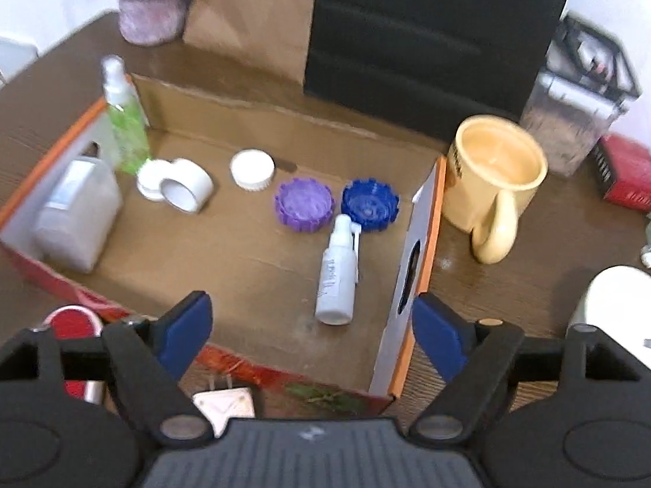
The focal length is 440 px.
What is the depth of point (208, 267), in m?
0.364
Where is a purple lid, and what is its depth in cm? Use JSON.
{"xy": [304, 204], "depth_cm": 39.1}
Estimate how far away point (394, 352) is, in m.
0.277
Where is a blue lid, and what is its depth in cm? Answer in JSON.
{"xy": [370, 205], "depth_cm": 40.0}
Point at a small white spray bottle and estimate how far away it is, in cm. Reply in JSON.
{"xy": [338, 272], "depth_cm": 34.1}
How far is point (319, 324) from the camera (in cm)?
34.0
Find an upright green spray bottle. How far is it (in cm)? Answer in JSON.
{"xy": [124, 120], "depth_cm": 37.4}
